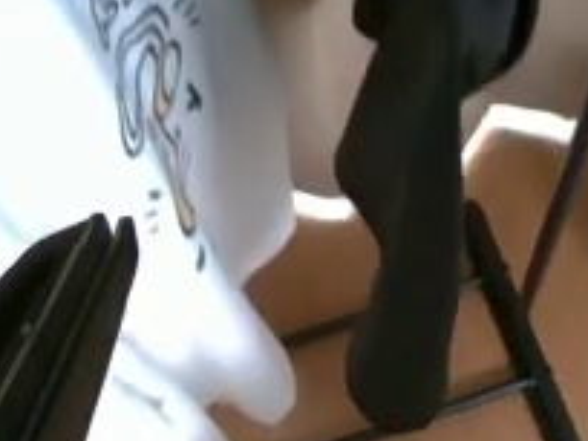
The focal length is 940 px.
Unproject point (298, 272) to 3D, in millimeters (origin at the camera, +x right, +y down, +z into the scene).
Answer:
(11, 75, 1370)

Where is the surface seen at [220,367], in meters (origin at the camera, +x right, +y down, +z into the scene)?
(-0.056, 0.118, 0.754)

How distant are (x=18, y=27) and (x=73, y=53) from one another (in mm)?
40

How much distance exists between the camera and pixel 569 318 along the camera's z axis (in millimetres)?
1278

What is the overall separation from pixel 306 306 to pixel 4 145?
96.3 cm

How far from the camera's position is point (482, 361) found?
1261 millimetres

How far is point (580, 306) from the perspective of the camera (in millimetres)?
1284

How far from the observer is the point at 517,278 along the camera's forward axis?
1304 millimetres

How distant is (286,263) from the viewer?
1375 millimetres

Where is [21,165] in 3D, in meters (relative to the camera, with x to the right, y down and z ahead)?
(-0.115, -0.023, 0.416)

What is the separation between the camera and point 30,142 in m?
0.42

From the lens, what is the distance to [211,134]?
762 mm

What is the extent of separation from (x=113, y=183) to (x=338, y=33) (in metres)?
0.56

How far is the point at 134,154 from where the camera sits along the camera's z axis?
19.61 inches

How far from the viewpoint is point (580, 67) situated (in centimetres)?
123.8
